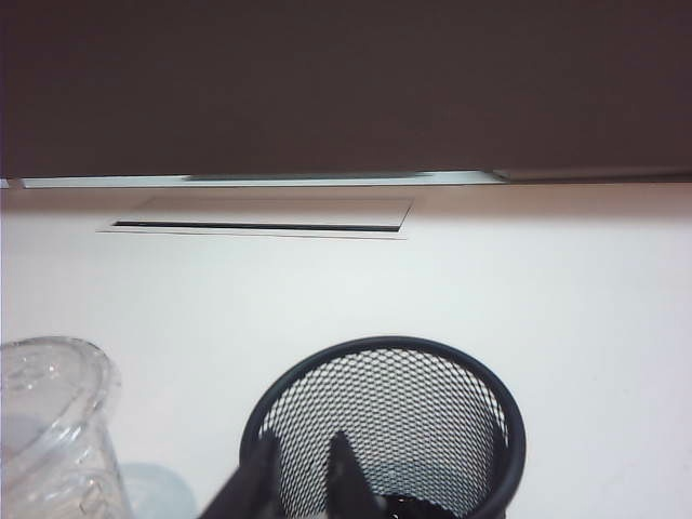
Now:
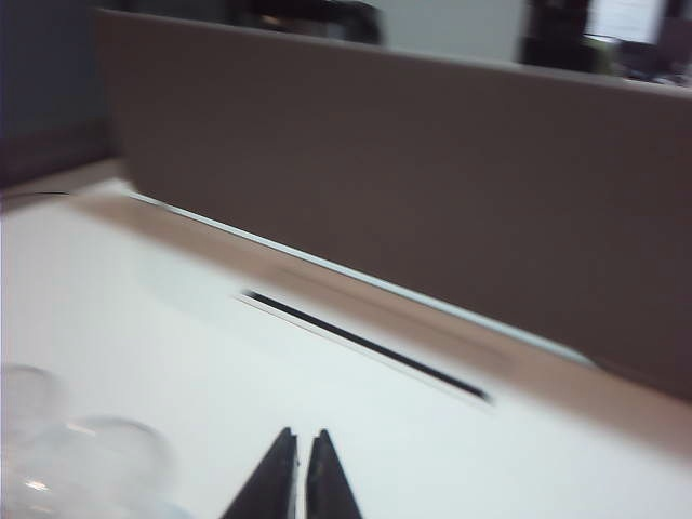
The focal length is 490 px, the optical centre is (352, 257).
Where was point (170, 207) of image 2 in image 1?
[17, 181]
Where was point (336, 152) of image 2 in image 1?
[169, 32]
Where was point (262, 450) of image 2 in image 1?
[148, 336]
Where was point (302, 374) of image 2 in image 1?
[189, 266]
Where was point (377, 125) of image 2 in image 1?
out of view
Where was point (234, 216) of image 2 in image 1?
[85, 163]
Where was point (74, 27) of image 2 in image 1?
out of view
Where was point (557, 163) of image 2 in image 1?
out of view
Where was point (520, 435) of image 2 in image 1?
[442, 246]
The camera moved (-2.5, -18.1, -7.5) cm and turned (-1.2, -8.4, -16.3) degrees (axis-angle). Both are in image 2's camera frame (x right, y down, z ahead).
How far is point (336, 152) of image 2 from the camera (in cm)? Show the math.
Match in image 1: (169, 32)
Lens distortion: small
With the camera's turn undone = (169, 32) rotated by (1.2, 8.4, 16.3) degrees = (314, -4)
Disparity in y = -4 - 152 = -156 px
Pixels from centre = -4 - 257 = -261 px
Depth = (focal length * move down - pixels from centre * move ahead) / disparity = (490 * (-18.1) - (-261) * (-7.5)) / (-156) = (-8869 - 1957.5) / (-156) = -10826.5 / (-156) = 69.4 cm
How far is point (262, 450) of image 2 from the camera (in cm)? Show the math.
Match in image 1: (148, 336)
Lens distortion: small
With the camera's turn undone = (148, 336) rotated by (1.2, 8.4, 16.3) degrees = (216, 275)
Disparity in y = 275 - 450 = -175 px
Pixels from centre = 275 - 257 = 18 px
Depth = (focal length * move down - pixels from centre * move ahead) / disparity = (490 * (-18.1) - 18 * (-7.5)) / (-175) = (-8869 - (-135)) / (-175) = -8734 / (-175) = 49.9 cm
